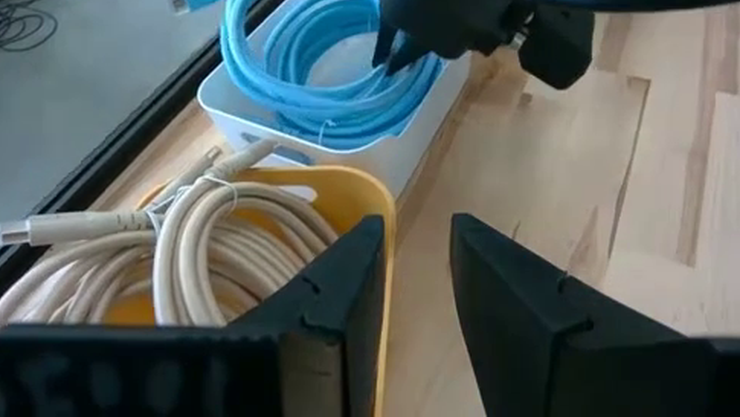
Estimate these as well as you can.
Is the yellow bin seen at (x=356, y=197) positioned less than 10 centimeters from the arm's fingertips?
No
